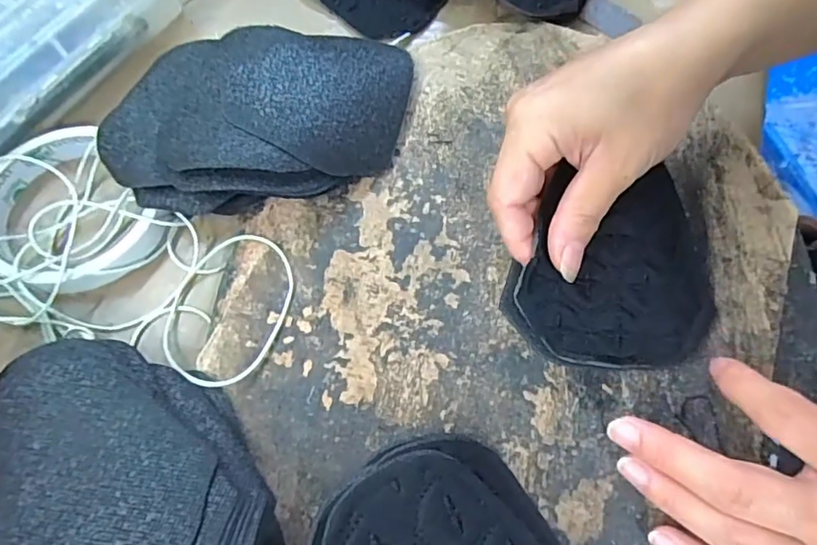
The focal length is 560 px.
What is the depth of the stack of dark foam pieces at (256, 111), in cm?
29.1
